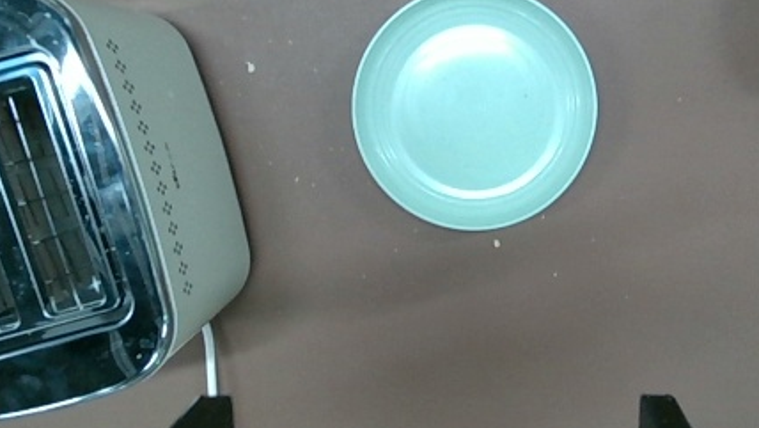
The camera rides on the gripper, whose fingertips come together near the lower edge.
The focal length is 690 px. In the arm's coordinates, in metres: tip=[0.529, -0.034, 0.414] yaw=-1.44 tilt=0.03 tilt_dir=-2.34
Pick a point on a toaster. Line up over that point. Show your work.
Toaster: pixel (77, 229)
Going straight down, the gripper lands at: (460, 167)
Offset right in the picture: about -0.224 m
Offset up in the picture: about -0.009 m
Picture right, in the arm's axes = (cos(yaw), sin(yaw)) = (cos(-1.44), sin(-1.44)) = (0.130, -0.991)
Picture up, in the arm's axes = (-sin(yaw), cos(yaw)) = (0.991, 0.130)
Move = offset right * picture right + offset up * picture up = -0.224 * (0.130, -0.991) + (-0.009) * (0.991, 0.130) = (-0.038, 0.221) m
Target = tip + move = (0.529, -0.034) + (-0.038, 0.221) = (0.491, 0.187) m
Length of the move = sqrt((-0.038)^2 + 0.221^2) = 0.224 m
Lined up before the move (within 0.02 m)? 0.224 >= 0.02, so no
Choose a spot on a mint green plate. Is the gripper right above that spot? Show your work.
Mint green plate: pixel (474, 107)
Going straight down, the gripper lands at: (460, 167)
Offset right in the picture: about 0.012 m
Offset up in the picture: about 0.050 m
Picture right, in the arm's axes = (cos(yaw), sin(yaw)) = (cos(-1.44), sin(-1.44)) = (0.130, -0.991)
Picture up, in the arm's axes = (-sin(yaw), cos(yaw)) = (0.991, 0.130)
Move = offset right * picture right + offset up * picture up = 0.012 * (0.130, -0.991) + 0.050 * (0.991, 0.130) = (0.051, -0.005) m
Target = tip + move = (0.529, -0.034) + (0.051, -0.005) = (0.580, -0.039) m
Length of the move = sqrt(0.051^2 + (-0.005)^2) = 0.051 m
Lined up (within 0.02 m)? 0.051 >= 0.02, so no
